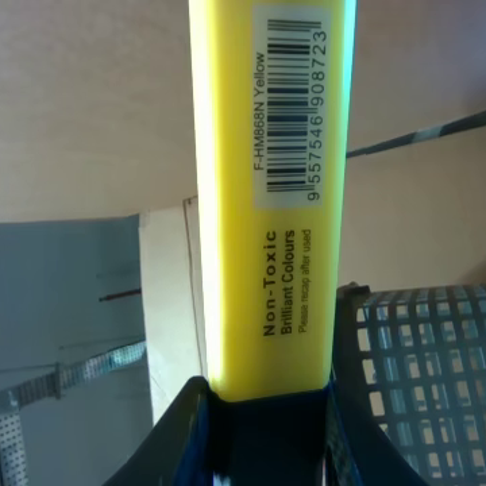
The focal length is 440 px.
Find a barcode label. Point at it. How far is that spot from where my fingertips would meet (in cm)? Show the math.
Where the fingertips would meet: pixel (274, 402), depth ≈ 9.5 cm
Barcode label: pixel (289, 27), depth ≈ 6.7 cm
Ahead = object depth - fingertip depth = 6.7 - 9.5 = -2.8 cm
Right of the fingertips ≈ 0.2 cm
Down from the fingertips ≈ -6.8 cm
Straight-line distance = sqrt(ahead^2 + right^2 + down^2) = sqrt((-2.8)^2 + 0.2^2 + (-6.8)^2) = 7.4 cm
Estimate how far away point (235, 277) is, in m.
0.077
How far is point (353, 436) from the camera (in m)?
0.066
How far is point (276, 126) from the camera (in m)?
0.071
